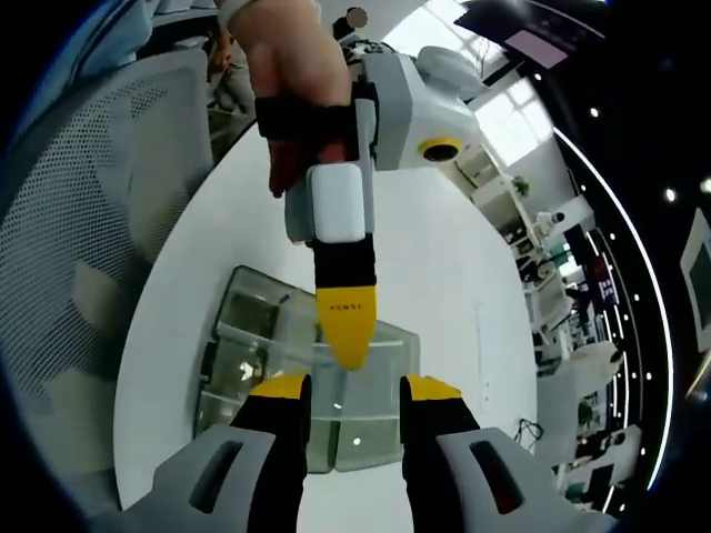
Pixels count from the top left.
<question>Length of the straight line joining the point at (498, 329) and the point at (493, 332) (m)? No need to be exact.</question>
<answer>0.04 m</answer>
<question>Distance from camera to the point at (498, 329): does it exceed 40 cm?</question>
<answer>yes</answer>
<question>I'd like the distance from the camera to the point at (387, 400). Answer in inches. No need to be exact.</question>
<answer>9 in</answer>
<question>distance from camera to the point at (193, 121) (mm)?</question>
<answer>162 mm</answer>
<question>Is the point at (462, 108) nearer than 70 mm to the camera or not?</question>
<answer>no</answer>
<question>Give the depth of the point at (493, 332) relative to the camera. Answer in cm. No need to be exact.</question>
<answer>52 cm</answer>
